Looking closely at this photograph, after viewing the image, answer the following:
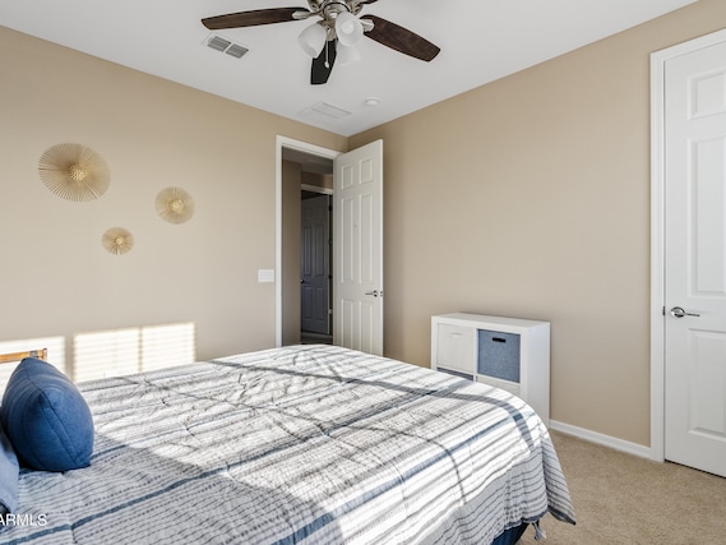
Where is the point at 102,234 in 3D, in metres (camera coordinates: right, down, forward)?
(-1.93, -0.29, 2.91)

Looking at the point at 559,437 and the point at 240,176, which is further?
the point at 240,176

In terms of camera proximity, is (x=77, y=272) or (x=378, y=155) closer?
(x=77, y=272)

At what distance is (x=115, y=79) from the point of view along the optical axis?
297 centimetres

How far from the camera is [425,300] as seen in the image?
3.83m

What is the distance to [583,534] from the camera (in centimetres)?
174

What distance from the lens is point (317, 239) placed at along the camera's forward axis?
22.9ft

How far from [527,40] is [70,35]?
3084 millimetres

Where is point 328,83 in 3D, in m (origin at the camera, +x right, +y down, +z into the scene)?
(-0.29, -1.59, 3.30)

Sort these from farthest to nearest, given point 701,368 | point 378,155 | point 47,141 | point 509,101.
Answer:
point 378,155, point 509,101, point 47,141, point 701,368

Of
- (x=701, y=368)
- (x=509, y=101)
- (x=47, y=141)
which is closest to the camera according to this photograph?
(x=701, y=368)

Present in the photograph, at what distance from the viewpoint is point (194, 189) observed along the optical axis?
3.39m

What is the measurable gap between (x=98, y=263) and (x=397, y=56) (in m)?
2.66

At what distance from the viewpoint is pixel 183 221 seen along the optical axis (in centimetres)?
332

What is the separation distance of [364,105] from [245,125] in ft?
3.74

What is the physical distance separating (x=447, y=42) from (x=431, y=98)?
0.91 metres

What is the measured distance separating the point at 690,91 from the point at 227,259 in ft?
11.7

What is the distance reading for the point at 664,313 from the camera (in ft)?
7.90

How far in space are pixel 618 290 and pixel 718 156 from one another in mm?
923

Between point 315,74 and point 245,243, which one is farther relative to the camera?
point 245,243

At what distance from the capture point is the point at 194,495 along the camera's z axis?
91 centimetres

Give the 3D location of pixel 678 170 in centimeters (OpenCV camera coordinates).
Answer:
(189, -61, 235)

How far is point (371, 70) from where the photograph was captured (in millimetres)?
3085
